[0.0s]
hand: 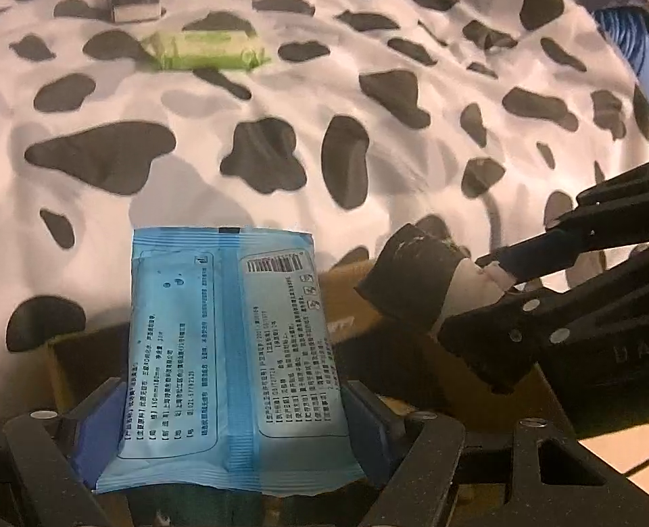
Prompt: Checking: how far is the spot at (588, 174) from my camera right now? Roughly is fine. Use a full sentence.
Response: The range from the camera to the spot at (588, 174) is 50 cm.

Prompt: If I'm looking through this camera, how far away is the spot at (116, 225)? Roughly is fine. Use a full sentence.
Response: The spot at (116, 225) has a depth from the camera of 30 cm.

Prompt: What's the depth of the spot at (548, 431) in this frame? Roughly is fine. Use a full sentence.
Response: Judging by eye, the spot at (548, 431) is 9 cm from the camera.

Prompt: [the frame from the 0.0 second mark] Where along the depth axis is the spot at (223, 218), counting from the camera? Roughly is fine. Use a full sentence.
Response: From where the picture was taken, the spot at (223, 218) is about 33 cm away.

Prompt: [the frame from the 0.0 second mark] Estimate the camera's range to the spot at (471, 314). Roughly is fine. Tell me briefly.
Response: The depth of the spot at (471, 314) is 20 cm.

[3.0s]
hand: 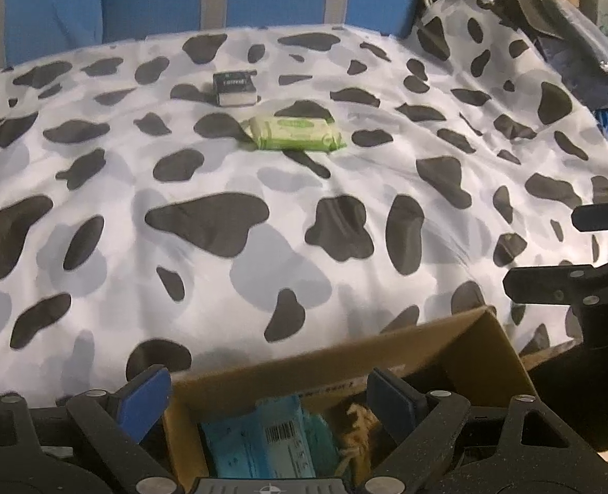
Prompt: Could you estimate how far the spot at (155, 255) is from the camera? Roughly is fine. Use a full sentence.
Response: From where the picture was taken, the spot at (155, 255) is about 30 cm away.

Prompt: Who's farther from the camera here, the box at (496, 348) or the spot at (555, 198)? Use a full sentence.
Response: Between the box at (496, 348) and the spot at (555, 198), the greater distance from the camera belongs to the spot at (555, 198).

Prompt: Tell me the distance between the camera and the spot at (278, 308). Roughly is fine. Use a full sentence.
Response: Seen from the camera, the spot at (278, 308) lies at a depth of 30 cm.

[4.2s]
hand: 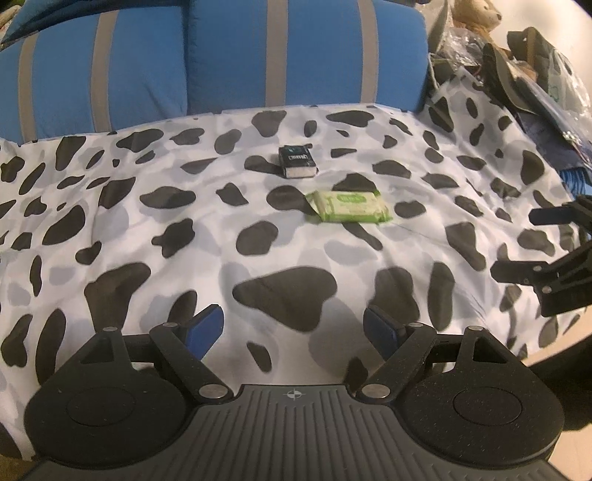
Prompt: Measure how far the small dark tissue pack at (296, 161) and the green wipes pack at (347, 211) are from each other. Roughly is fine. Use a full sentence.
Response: Going straight from the small dark tissue pack at (296, 161) to the green wipes pack at (347, 211) covers 13 cm.

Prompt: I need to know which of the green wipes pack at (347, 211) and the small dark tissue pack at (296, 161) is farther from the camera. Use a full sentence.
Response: Between the green wipes pack at (347, 211) and the small dark tissue pack at (296, 161), the one lying at greater depth is the small dark tissue pack.

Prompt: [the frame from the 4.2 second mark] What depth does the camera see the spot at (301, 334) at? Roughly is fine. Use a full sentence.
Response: The distance from the camera to the spot at (301, 334) comes out to 26 cm.

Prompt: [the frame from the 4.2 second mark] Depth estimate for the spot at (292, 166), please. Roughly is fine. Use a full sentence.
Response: The spot at (292, 166) appears at a camera distance of 42 cm.

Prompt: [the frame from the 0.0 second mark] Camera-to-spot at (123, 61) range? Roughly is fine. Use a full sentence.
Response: The distance between the lens and the spot at (123, 61) is 40 cm.

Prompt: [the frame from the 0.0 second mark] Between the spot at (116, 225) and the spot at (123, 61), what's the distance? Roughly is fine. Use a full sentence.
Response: The direct distance between the spot at (116, 225) and the spot at (123, 61) works out to 19 cm.

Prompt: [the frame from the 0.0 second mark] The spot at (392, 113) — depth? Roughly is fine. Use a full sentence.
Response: Measured from the camera, the spot at (392, 113) is 42 cm away.

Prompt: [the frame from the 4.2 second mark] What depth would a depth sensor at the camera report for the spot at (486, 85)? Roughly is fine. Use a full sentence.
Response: From the lens, the spot at (486, 85) is about 50 cm away.

